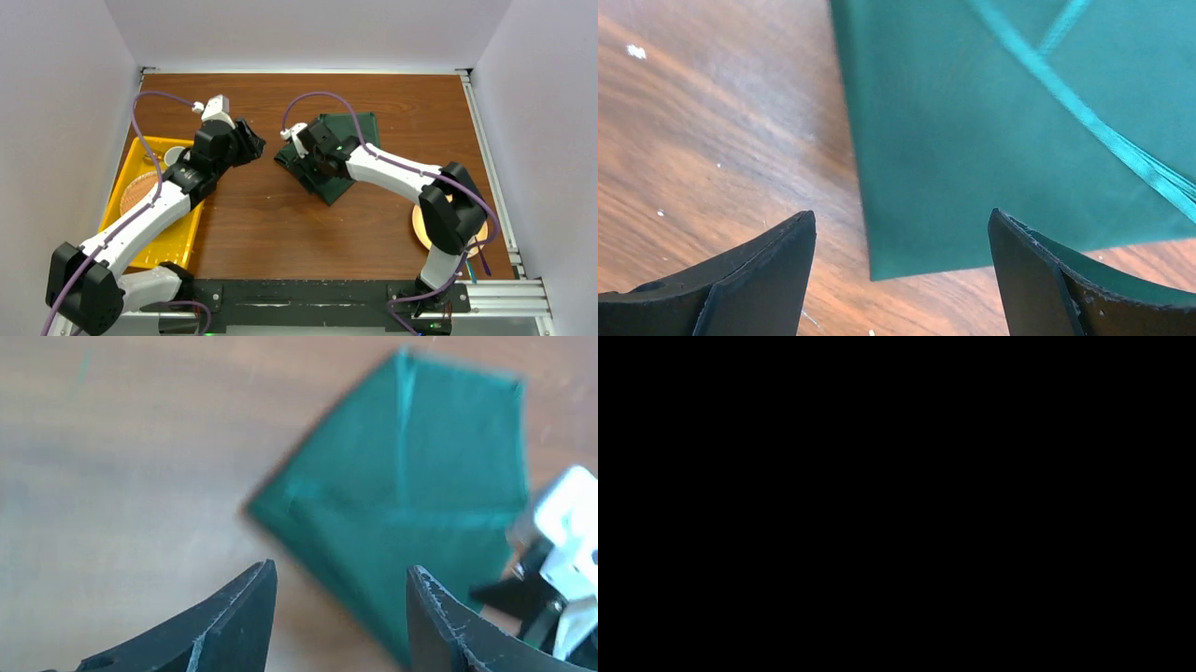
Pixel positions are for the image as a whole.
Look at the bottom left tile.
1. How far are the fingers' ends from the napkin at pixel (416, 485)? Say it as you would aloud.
Twenty-eight centimetres
